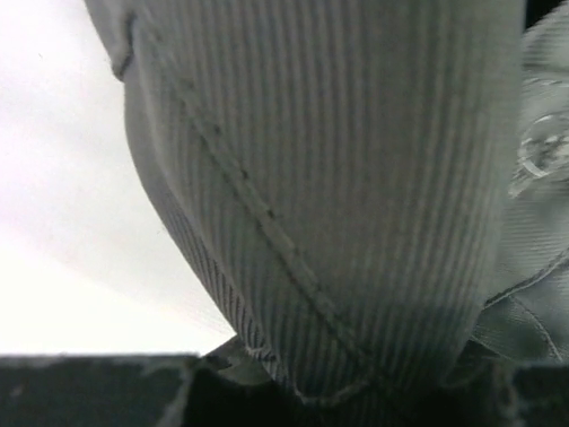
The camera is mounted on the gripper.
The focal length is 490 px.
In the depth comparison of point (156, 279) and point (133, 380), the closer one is point (133, 380).
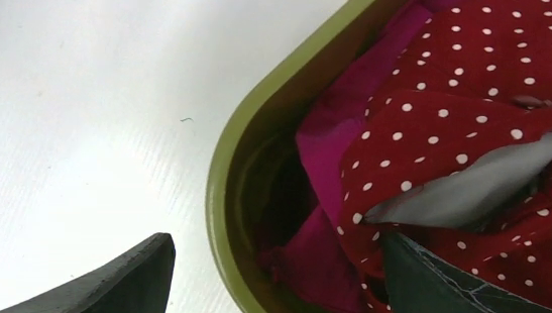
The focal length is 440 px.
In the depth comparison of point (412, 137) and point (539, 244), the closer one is point (412, 137).
